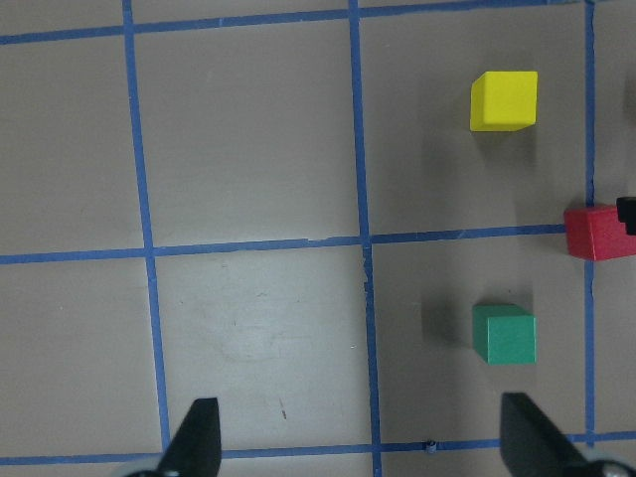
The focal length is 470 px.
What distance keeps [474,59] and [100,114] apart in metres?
0.39

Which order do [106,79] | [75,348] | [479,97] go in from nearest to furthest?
[479,97] → [106,79] → [75,348]

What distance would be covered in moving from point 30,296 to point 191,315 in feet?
0.60

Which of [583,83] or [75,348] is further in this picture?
[75,348]

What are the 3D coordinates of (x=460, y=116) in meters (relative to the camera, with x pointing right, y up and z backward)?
(0.140, 0.127, -0.484)

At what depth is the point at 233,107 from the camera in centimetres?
48.7

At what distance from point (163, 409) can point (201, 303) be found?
134mm

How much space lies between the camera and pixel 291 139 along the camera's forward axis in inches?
19.33

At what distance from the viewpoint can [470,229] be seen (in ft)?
1.64

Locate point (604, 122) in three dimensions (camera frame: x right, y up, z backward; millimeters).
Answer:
(290, 120, -482)

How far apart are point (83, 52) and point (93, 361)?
0.34m

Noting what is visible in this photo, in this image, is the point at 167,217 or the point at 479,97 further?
the point at 167,217

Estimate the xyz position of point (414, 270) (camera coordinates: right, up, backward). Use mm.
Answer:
(97, -35, -507)

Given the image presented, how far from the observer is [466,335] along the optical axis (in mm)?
514

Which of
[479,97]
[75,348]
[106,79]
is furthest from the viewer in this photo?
[75,348]

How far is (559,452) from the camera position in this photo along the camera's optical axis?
0.11 m

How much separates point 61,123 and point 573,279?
0.58 m

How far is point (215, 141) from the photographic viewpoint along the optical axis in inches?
19.41

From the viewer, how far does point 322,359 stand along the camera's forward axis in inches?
20.48

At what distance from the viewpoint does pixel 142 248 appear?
51.1 cm

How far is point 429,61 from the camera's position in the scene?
1.565 feet

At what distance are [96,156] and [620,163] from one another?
0.56m
